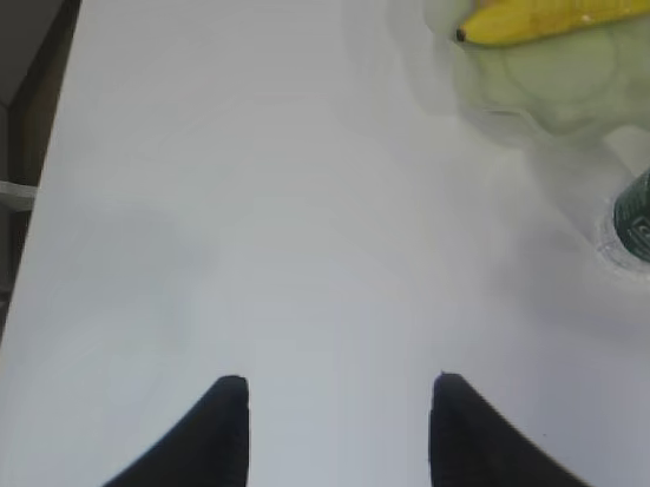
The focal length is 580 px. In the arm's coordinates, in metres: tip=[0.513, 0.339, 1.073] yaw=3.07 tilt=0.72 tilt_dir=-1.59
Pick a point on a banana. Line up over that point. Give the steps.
Banana: pixel (509, 22)
Spot straight below the gripper: (354, 457)
Gap right in the image ≈ 0.123 m
Gap up in the image ≈ 0.320 m
Image right, in the arm's axes = (cos(yaw), sin(yaw)) = (cos(3.07), sin(3.07)) = (-0.997, 0.072)
Image up, in the arm's axes = (-sin(yaw), cos(yaw)) = (-0.072, -0.997)
Move = gap right × image right + gap up × image up = 0.123 × (-0.997, 0.072) + 0.320 × (-0.072, -0.997) = (-0.146, -0.310) m
New position = tip + move = (0.513, 0.339) + (-0.146, -0.310) = (0.367, 0.029) m
Length of the move = √((-0.146)² + (-0.310)²) = 0.343 m
Lined up to begin with (within 0.02 m)? 0.343 ≥ 0.02, so no
